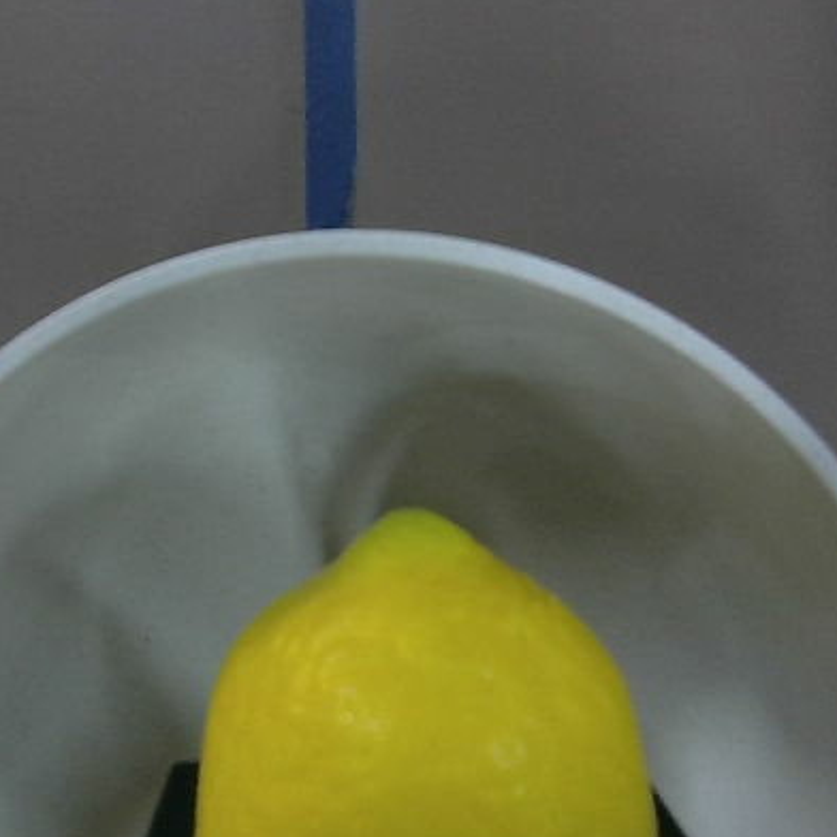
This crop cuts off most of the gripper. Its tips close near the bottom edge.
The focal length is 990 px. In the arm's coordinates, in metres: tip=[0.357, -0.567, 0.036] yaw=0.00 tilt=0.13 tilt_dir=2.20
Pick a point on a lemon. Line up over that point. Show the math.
Lemon: pixel (423, 782)
Where the gripper would land: (402, 739)
Offset right in the picture: about 0.004 m
Offset up in the picture: about 0.021 m, after correcting for the viewing angle (in raw pixels, the point is below the landing spot)
Picture right, in the arm's axes = (cos(yaw), sin(yaw)) = (cos(0.00), sin(0.00)) = (1.000, 0.000)
Picture up, in the arm's axes = (-sin(yaw), cos(yaw)) = (0.000, 1.000)
Move = offset right * picture right + offset up * picture up = 0.004 * (1.000, 0.000) + 0.021 * (0.000, 1.000) = (0.004, 0.021) m
Goal = tip + move = (0.357, -0.567) + (0.004, 0.021) = (0.361, -0.546) m
Distance to move = sqrt(0.004^2 + 0.021^2) = 0.021 m
Lined up before the move (within 0.02 m)? 0.021 >= 0.02, so no
